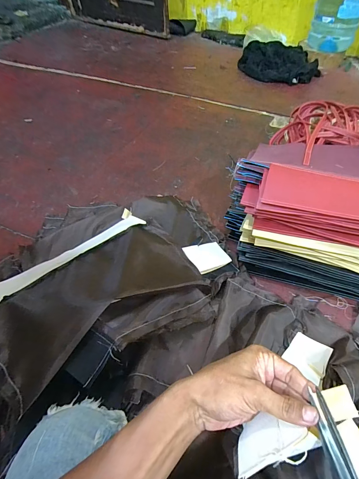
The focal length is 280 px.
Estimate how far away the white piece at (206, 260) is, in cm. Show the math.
Opposite edges: (182, 248), (231, 261)
True size ≈ 12.6 cm
Size in pixels = √((231 - 182)² + (261 - 248)²) = 51 px
Depth = focal length · true size / size in pixels = 280 · 12.6 / 51 = 69.2 cm
